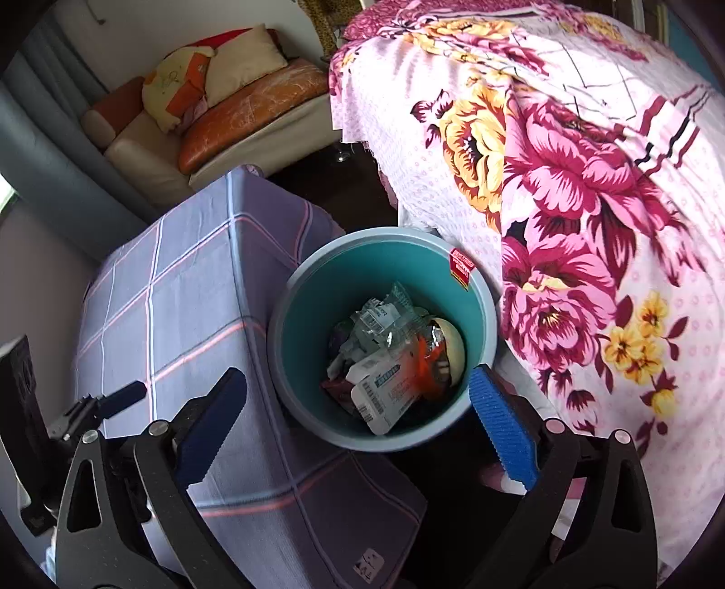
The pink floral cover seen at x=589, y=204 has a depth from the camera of 12.4 centimetres.
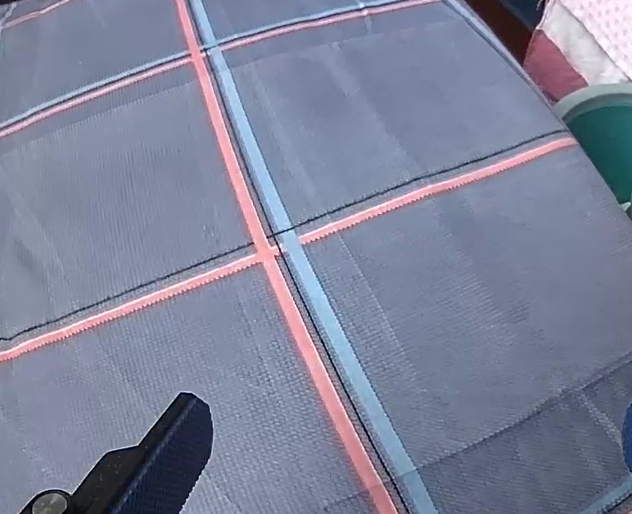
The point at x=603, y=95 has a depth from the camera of 33.7 centimetres.
